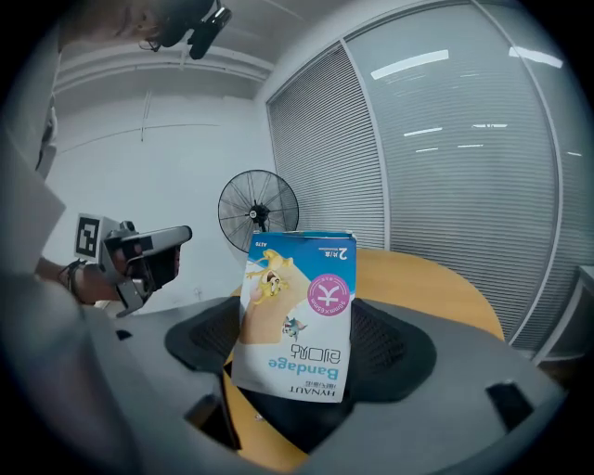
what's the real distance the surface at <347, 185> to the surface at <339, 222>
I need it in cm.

29.8 centimetres

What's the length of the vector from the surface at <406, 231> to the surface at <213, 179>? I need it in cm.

175.6 centimetres

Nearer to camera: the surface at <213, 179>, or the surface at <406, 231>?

the surface at <406, 231>

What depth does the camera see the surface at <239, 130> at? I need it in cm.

139.7 centimetres

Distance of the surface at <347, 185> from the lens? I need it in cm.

95.1 centimetres

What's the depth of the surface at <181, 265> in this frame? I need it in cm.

117.8 centimetres

